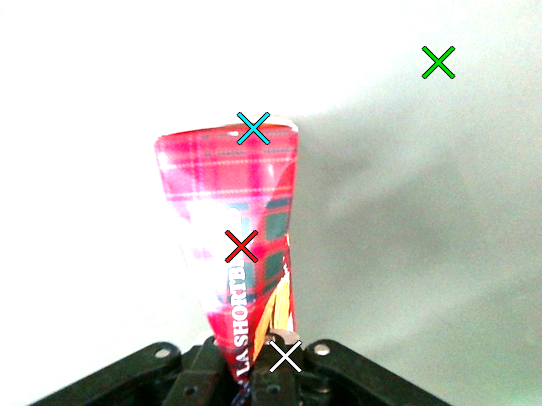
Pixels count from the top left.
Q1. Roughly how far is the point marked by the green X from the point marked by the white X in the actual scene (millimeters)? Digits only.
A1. 212

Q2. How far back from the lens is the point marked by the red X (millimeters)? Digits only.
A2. 92

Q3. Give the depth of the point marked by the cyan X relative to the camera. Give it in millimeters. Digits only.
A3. 88

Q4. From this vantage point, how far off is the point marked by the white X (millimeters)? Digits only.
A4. 108

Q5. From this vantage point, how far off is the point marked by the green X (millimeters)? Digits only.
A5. 219

